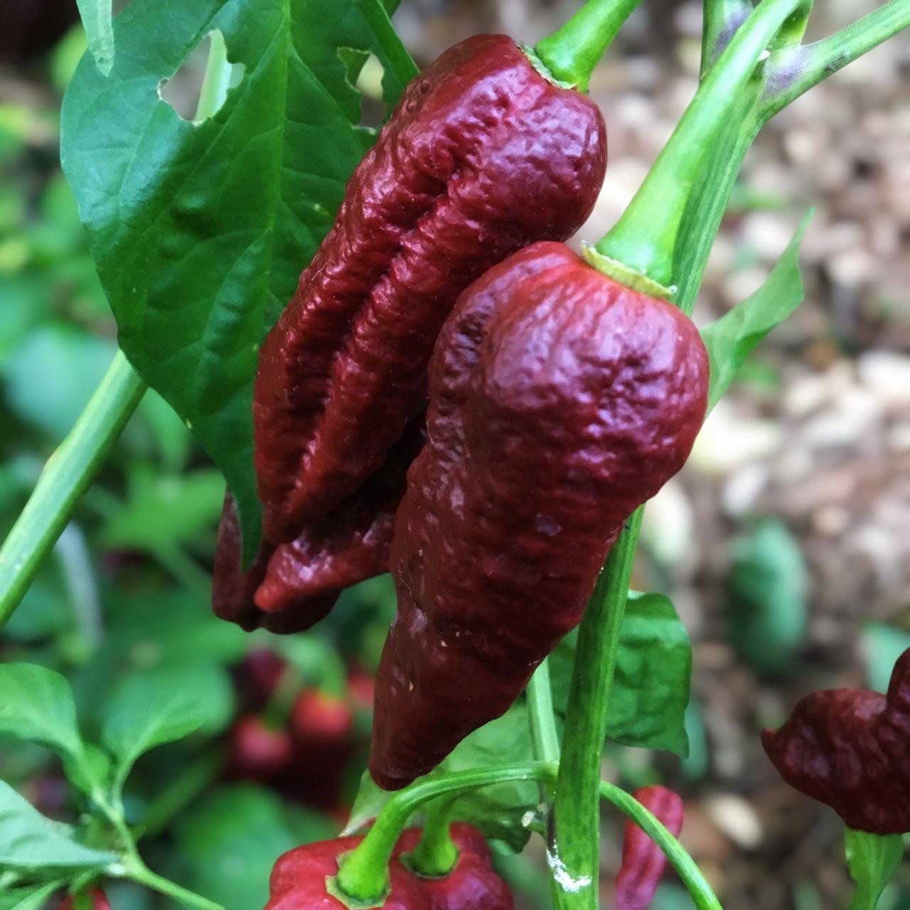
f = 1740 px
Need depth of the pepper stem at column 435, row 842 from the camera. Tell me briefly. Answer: Depth: 22.7 cm.
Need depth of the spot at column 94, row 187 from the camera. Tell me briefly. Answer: Depth: 20.4 cm.
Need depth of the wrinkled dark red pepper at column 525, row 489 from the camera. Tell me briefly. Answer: Depth: 17.4 cm.
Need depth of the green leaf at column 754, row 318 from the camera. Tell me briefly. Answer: Depth: 23.1 cm.
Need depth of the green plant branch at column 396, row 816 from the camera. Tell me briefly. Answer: Depth: 21.5 cm.
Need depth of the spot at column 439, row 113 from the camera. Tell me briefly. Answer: Depth: 18.9 cm.
